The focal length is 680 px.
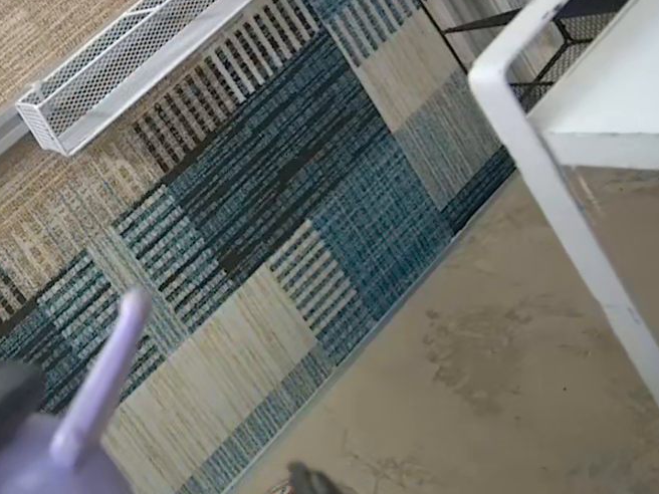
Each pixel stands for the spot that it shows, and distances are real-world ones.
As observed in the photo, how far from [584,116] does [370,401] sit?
512mm

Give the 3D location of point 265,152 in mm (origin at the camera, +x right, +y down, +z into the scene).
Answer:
(-68, -96, 756)

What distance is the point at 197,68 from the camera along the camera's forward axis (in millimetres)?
696

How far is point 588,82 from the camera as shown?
9.29 inches

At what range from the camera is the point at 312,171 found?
0.793 meters

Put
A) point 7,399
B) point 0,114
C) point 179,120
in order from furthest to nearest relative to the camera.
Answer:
point 179,120
point 0,114
point 7,399

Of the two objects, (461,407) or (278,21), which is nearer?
(461,407)

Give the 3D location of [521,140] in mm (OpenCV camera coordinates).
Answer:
(52, -31, 229)

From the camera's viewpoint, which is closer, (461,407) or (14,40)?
(14,40)

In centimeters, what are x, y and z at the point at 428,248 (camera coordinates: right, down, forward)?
(10.2, -0.4, 89.7)

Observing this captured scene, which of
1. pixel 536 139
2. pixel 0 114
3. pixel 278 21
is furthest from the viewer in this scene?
pixel 278 21

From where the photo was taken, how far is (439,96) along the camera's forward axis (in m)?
0.879

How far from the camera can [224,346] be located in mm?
757

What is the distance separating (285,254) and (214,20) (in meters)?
0.265

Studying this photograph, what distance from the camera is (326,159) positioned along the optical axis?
80.1 cm

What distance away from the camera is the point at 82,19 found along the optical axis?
61.2 cm

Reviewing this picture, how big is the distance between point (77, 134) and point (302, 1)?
327 mm

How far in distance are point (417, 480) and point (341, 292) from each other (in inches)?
9.75

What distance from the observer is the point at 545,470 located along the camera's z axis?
58.7 cm

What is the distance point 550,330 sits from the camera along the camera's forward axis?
26.74 inches

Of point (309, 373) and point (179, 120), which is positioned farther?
point (309, 373)

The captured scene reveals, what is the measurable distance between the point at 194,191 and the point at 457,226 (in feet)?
1.127

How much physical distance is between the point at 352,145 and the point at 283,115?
0.303 ft
